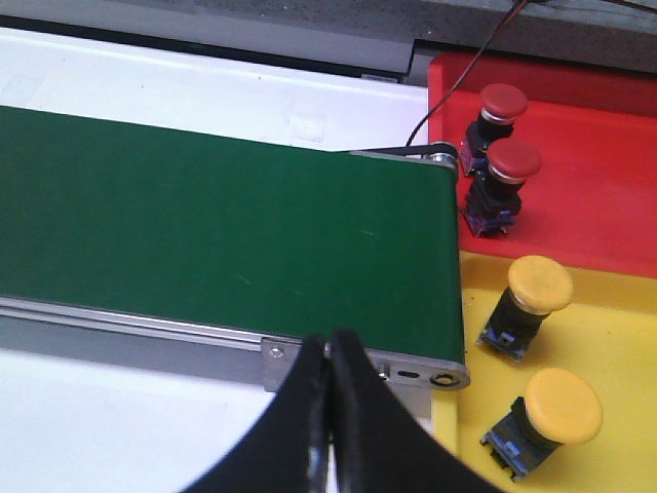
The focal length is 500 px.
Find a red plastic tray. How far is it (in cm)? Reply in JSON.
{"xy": [587, 216], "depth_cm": 43.5}
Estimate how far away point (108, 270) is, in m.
0.29
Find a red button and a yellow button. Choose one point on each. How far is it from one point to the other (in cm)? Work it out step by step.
Red button: pixel (505, 102), depth: about 40.1 cm
Yellow button: pixel (565, 408), depth: about 24.9 cm
Gap in the image plane: about 19.1 cm
Depth gap = 40.1 - 24.9 = 15.2 cm
Straight-line distance = sqrt(gap in the image plane^2 + depth gap^2) = sqrt(19.1^2 + 15.2^2) = 24.4 cm
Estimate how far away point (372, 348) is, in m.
0.27
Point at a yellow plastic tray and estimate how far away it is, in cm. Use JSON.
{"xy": [603, 338], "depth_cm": 36.1}
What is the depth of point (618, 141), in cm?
49.8
